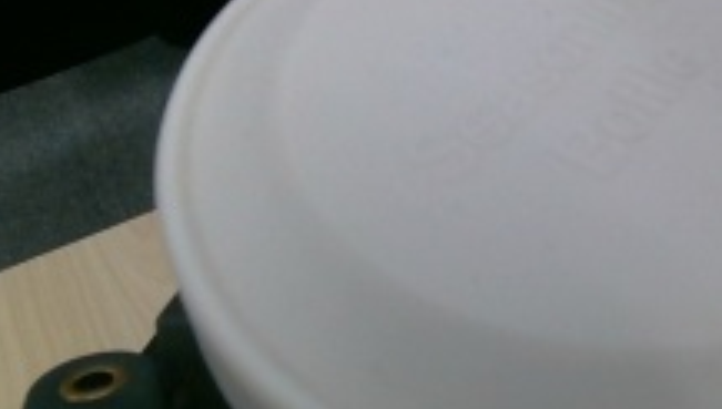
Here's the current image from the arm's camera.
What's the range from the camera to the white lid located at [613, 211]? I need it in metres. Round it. 0.07 meters
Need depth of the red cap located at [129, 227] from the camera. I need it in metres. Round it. I can't spot any red cap.
